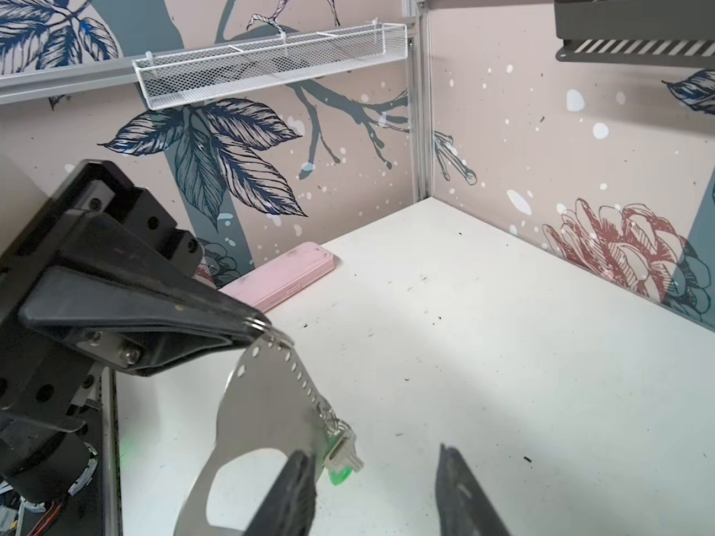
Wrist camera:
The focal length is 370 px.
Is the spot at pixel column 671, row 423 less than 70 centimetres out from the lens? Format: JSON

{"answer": true}

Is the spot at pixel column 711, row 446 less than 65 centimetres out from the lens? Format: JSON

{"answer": true}

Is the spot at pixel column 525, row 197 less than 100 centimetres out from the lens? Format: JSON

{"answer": true}

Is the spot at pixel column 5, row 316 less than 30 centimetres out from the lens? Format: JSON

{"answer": true}

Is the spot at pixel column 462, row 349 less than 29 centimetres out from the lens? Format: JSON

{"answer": false}

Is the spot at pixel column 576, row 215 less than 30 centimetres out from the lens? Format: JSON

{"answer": false}

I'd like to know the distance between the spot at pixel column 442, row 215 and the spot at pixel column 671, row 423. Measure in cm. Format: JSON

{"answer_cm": 53.2}

